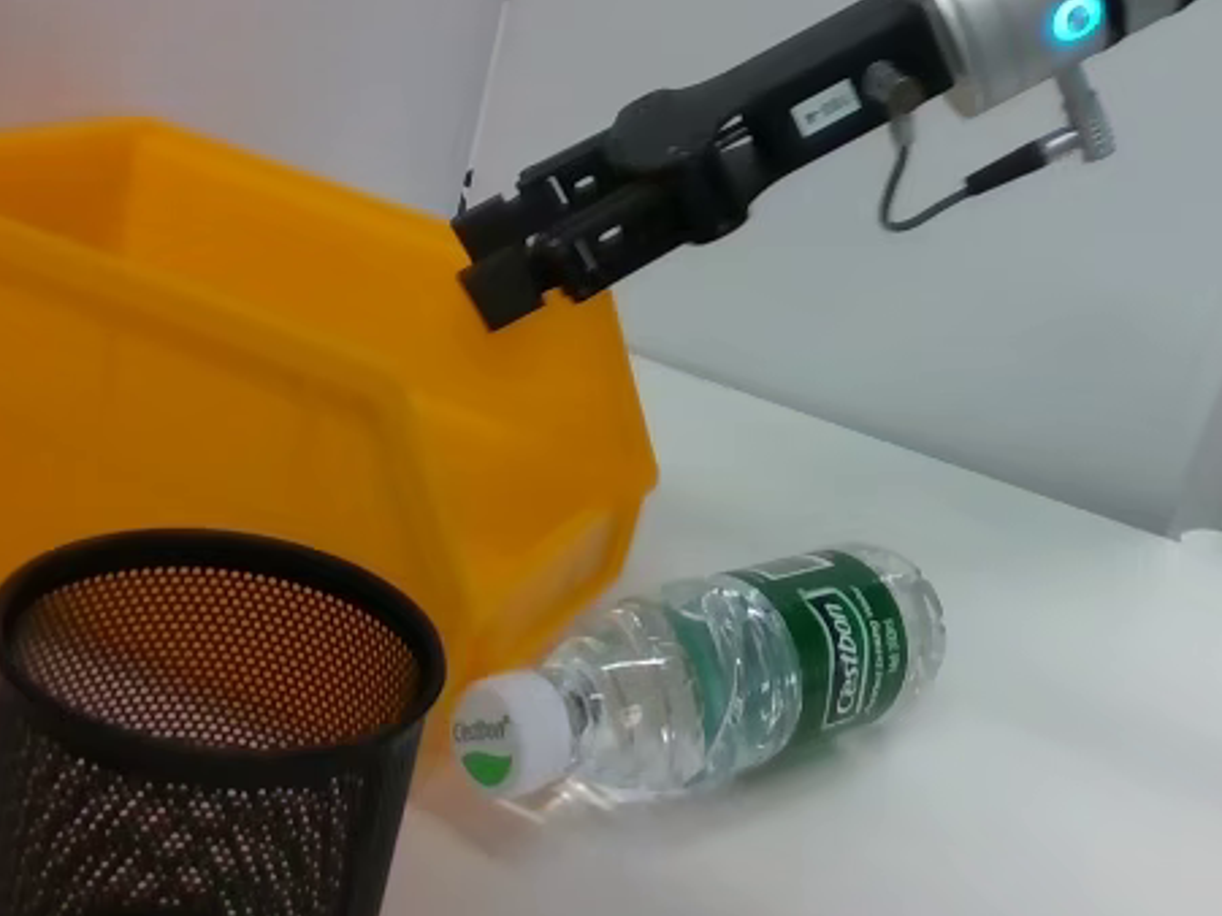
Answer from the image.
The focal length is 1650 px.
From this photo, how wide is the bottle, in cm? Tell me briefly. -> I'd estimate 5.7 cm.
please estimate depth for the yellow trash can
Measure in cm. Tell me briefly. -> Approximately 44.0 cm.
